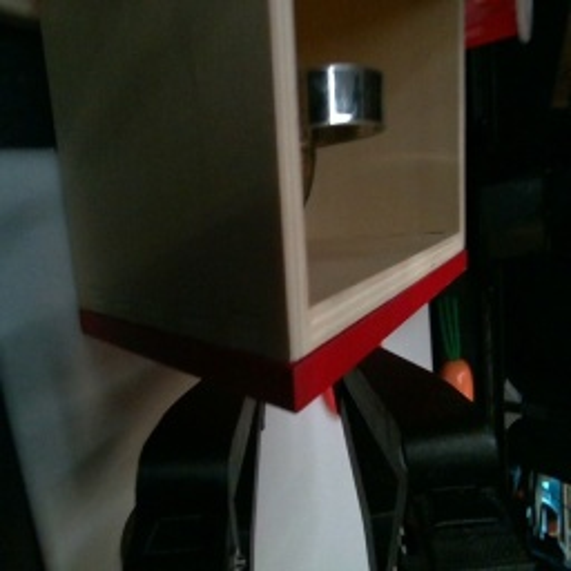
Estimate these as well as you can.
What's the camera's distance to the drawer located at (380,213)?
14 centimetres
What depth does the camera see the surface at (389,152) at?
13 centimetres
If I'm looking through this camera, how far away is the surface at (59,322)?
11 centimetres
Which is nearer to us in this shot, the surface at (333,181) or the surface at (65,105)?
The surface at (65,105)
